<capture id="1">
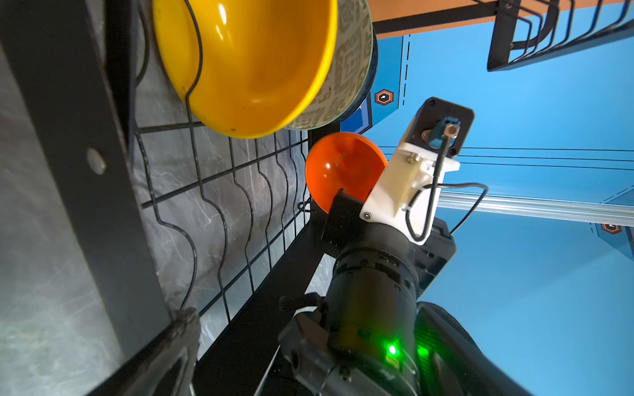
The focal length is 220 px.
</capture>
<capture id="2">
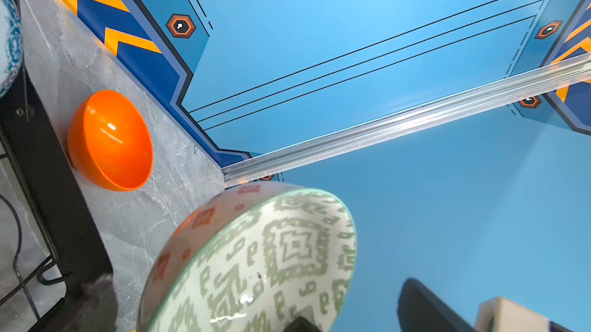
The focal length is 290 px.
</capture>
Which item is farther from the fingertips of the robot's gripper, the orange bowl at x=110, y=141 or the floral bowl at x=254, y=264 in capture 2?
orange bowl
